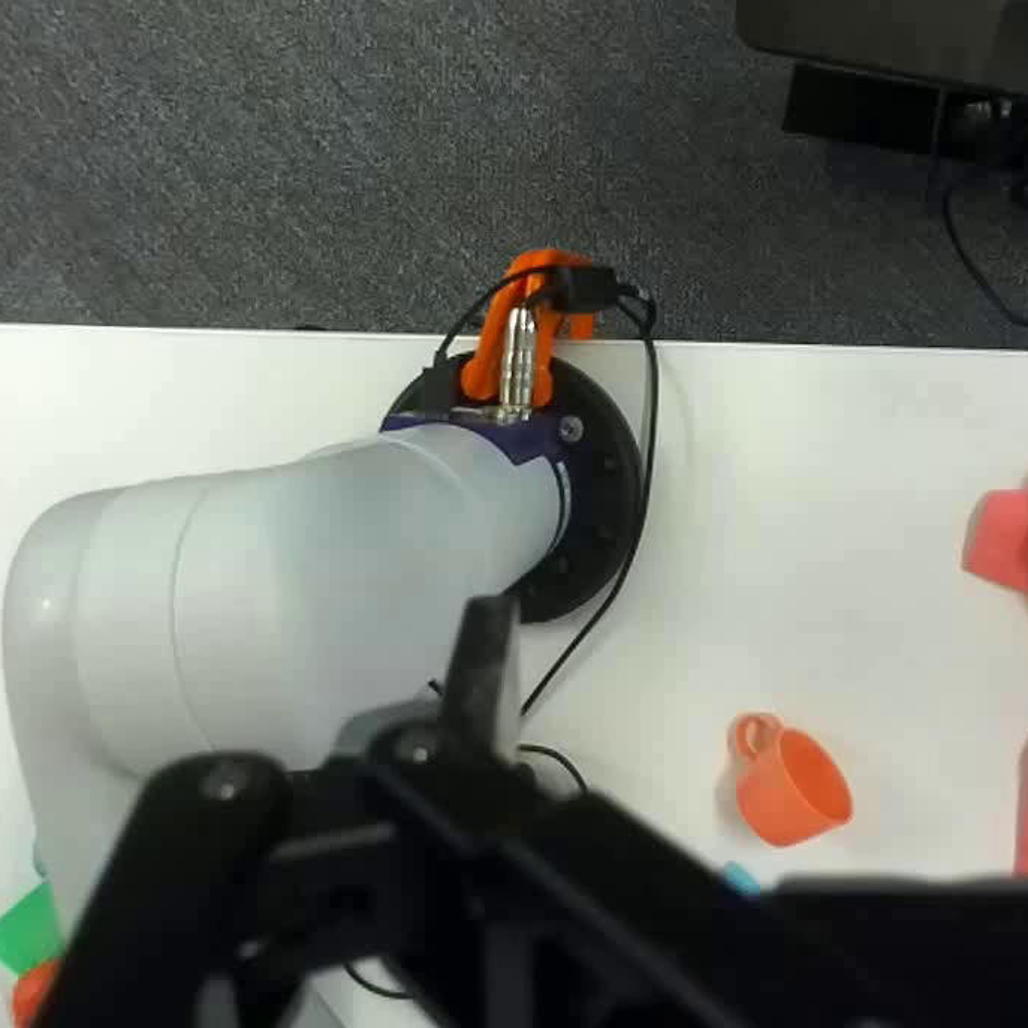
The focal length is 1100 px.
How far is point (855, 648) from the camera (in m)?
0.614
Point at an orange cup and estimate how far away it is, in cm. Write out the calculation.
Pixel: (795, 798)
Endpoints: (758, 713), (810, 837)
Apparent span = sqrt((810 - 758)^2 + (837 - 713)^2) = 134 px
Real span ≈ 7.4 cm
Distance = focal length * real span / apparent span = 1100 * 7.4 / 134 = 60.7 cm
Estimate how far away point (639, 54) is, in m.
1.335
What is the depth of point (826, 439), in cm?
60.1
